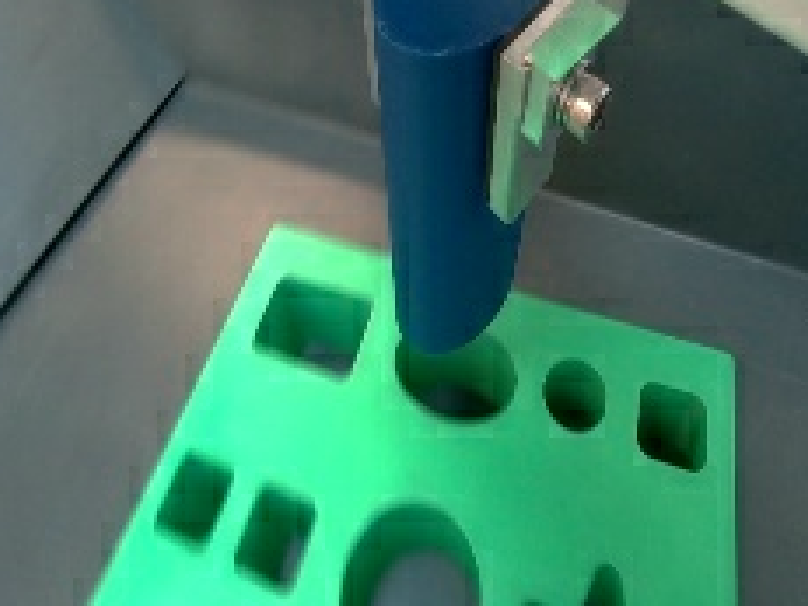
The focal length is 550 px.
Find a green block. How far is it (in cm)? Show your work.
Position in the image: (589, 464)
Edges: (162, 458), (732, 458)
Apparent span = 732 - 162 = 570 px
Real span ≈ 23.8 cm
Distance from the camera = focal length · real span / apparent span = 550 · 23.8 / 570 = 23.0 cm
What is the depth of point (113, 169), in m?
0.404
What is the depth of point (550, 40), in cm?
10.5
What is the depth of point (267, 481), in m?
0.228
